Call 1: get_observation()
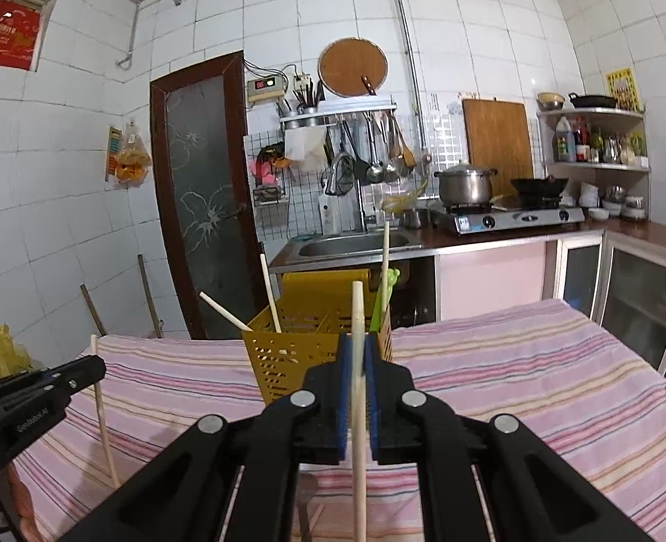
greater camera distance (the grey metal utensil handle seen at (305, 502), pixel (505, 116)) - pixel (505, 116)
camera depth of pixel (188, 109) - 1.45 meters
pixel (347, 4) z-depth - 1.23 meters
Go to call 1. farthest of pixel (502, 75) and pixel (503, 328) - pixel (502, 75)
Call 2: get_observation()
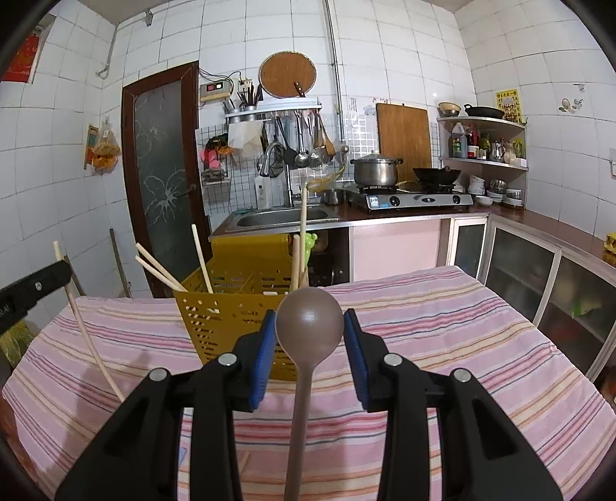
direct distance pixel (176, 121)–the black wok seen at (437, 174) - 1.71 meters
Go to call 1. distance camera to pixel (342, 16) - 1.26 meters
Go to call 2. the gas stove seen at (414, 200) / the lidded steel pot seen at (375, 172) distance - 0.25 meters
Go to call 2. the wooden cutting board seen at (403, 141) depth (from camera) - 1.46 meters
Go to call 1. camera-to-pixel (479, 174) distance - 1.10 meters
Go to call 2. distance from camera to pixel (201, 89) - 1.17 meters
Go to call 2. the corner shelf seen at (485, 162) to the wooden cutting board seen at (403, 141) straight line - 0.63 meters
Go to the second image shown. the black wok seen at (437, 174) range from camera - 1.18 meters
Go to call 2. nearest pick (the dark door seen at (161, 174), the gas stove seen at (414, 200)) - the gas stove
